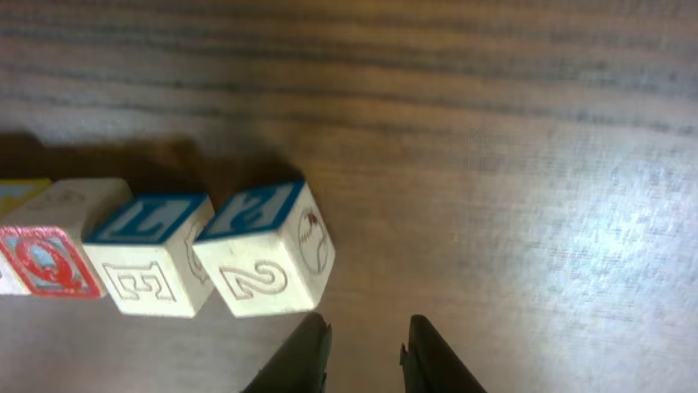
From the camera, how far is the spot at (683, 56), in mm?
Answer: Estimated at 97 millimeters.
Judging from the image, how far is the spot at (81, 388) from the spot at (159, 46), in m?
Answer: Best guess: 0.218 meters.
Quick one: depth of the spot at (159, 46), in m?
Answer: It's roughly 0.122 meters from the lens.
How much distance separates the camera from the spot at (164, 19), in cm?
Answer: The camera is 11.7 centimeters from the spot at (164, 19).
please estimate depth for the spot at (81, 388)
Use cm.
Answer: Close to 24.2 centimeters.
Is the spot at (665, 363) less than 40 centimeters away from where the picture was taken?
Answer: yep
